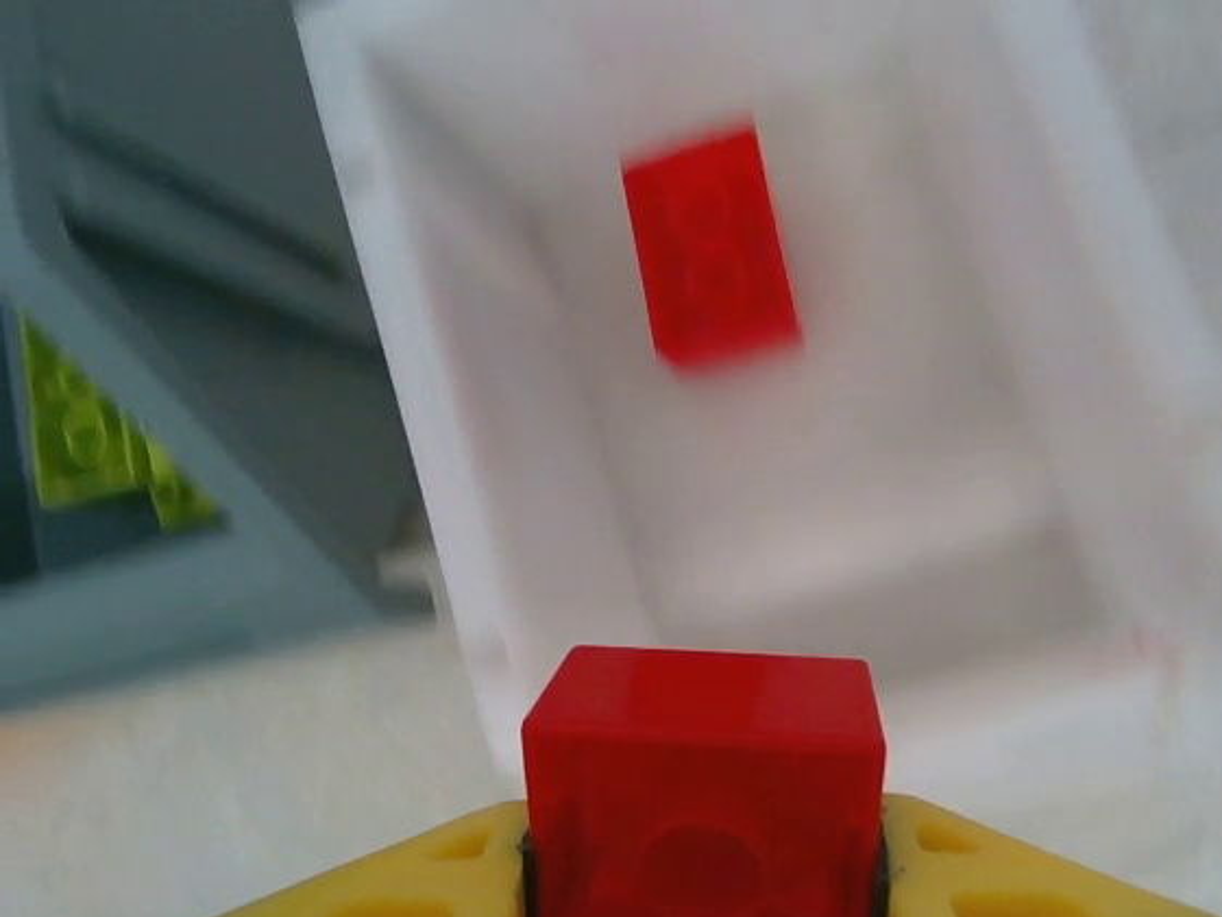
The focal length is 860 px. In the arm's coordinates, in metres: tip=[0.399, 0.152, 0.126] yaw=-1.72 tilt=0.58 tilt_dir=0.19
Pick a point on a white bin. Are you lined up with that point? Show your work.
White bin: at (1024, 325)
Spot straight below the gripper: (700, 848)
Error right in the image ≈ 0.053 m
Error up in the image ≈ 0.090 m
Image right, in the arm's axes = (cos(yaw), sin(yaw)) = (cos(-1.72), sin(-1.72)) = (-0.149, -0.989)
Image up, in the arm's axes = (-sin(yaw), cos(yaw)) = (0.989, -0.149)
Move = error right × image right + error up × image up = 0.053 × (-0.149, -0.989) + 0.090 × (0.989, -0.149) = (0.081, -0.066) m
New position = tip + move = (0.399, 0.152) + (0.081, -0.066) = (0.480, 0.086) m
Distance to move = √(0.081² + (-0.066)²) = 0.104 m
Lined up (within 0.02 m)? 0.104 ≥ 0.02, so no
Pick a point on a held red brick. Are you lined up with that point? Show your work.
Held red brick: at (700, 761)
Spot straight below the gripper: (700, 848)
Error right in the image ≈ 0.004 m
Error up in the image ≈ 0.014 m
Image right, in the arm's axes = (cos(yaw), sin(yaw)) = (cos(-1.72), sin(-1.72)) = (-0.149, -0.989)
Image up, in the arm's axes = (-sin(yaw), cos(yaw)) = (0.989, -0.149)
Move = error right × image right + error up × image up = 0.004 × (-0.149, -0.989) + 0.014 × (0.989, -0.149) = (0.013, -0.006) m
New position = tip + move = (0.399, 0.152) + (0.013, -0.006) = (0.412, 0.146) m
Distance to move = √(0.013² + (-0.006)²) = 0.014 m
Lined up (within 0.02 m)? 0.014 < 0.02, so yes
